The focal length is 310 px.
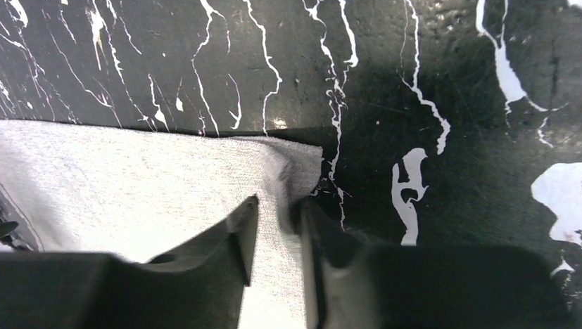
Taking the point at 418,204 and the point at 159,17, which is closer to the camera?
the point at 418,204

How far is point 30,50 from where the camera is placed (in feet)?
0.709

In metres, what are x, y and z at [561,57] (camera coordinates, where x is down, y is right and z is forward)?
(-0.029, 0.072, 0.080)

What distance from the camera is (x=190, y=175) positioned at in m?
0.187

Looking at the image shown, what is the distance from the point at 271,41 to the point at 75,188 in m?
0.271

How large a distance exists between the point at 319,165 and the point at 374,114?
3.5 cm

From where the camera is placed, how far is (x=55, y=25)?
18.6 centimetres

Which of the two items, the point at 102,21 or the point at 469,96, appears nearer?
the point at 469,96

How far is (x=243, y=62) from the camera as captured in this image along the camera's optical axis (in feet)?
0.432

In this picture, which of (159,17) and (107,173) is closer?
(159,17)

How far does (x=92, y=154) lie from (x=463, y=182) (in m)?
0.253

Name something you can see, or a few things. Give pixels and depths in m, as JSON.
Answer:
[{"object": "napkin", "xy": [134, 178], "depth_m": 0.223}]

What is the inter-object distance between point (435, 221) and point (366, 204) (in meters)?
0.028

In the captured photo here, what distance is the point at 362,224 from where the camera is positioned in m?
0.141

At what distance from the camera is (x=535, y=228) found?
10.4 centimetres

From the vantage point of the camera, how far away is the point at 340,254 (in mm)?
76

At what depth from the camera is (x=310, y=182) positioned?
142mm

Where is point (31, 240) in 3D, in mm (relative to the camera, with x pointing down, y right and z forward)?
(124, -427, 498)
